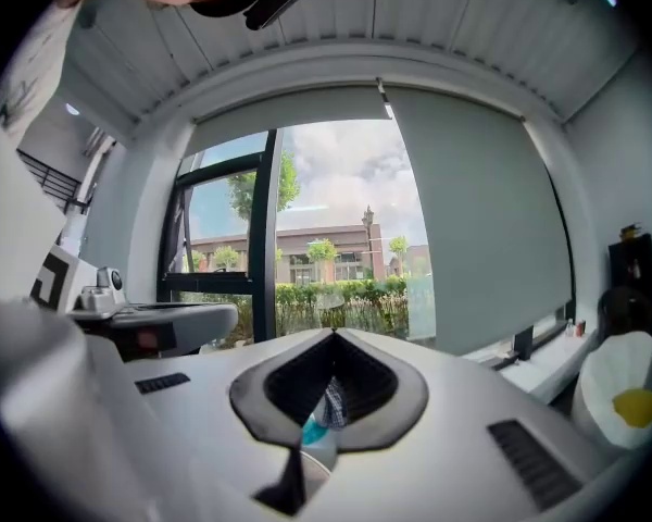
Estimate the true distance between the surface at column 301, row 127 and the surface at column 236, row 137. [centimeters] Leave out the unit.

48.7

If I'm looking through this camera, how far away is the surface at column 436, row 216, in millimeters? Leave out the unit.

707

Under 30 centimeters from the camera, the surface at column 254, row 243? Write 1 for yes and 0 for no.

0

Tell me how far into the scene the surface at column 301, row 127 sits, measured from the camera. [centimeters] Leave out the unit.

91.5

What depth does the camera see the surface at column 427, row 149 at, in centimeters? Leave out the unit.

74.9

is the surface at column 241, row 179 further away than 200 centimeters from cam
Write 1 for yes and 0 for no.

0

